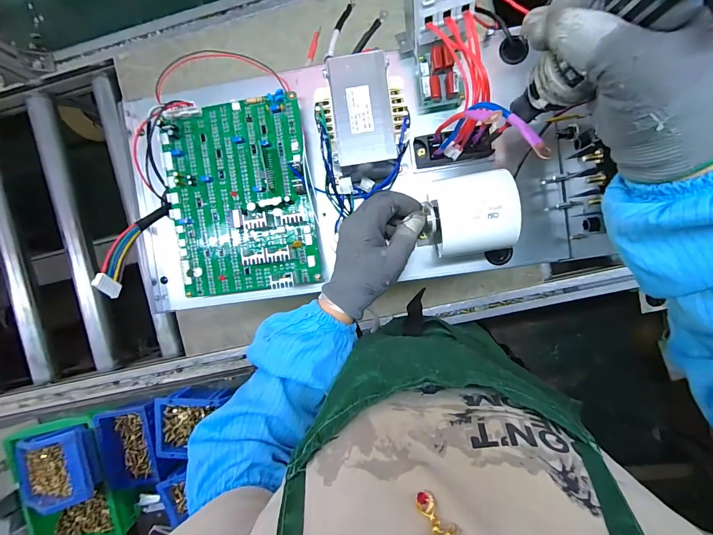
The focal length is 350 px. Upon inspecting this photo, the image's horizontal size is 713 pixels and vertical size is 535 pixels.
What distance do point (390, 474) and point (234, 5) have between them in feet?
2.62

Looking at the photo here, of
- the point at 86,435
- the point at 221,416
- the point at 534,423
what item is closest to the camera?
the point at 534,423

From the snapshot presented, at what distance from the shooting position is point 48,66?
2.185ft

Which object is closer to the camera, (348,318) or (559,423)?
(559,423)

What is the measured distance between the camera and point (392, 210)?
0.34 meters

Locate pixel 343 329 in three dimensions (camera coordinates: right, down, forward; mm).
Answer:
(-14, 64, 357)

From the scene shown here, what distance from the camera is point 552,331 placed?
1.31 meters

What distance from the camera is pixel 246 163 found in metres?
0.39

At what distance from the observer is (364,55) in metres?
0.31

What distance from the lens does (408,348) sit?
33.6cm

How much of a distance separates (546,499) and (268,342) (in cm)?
24.8

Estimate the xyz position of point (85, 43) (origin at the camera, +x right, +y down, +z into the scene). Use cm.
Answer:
(-52.1, -43.0, 66.7)

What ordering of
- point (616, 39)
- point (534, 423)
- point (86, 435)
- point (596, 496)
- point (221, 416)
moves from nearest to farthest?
point (616, 39), point (596, 496), point (534, 423), point (221, 416), point (86, 435)

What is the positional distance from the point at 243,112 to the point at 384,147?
177 mm

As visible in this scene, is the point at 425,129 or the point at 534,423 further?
the point at 425,129

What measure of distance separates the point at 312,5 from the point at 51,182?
0.62 metres

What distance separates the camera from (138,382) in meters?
0.69

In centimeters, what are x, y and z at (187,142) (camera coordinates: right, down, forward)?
(-19.2, -14.2, 39.5)

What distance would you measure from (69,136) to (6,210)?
801mm

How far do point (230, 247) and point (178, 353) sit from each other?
42.5cm

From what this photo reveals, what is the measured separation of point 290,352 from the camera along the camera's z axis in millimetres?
327

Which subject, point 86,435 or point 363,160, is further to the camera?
point 86,435

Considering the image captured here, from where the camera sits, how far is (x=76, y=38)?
0.67m
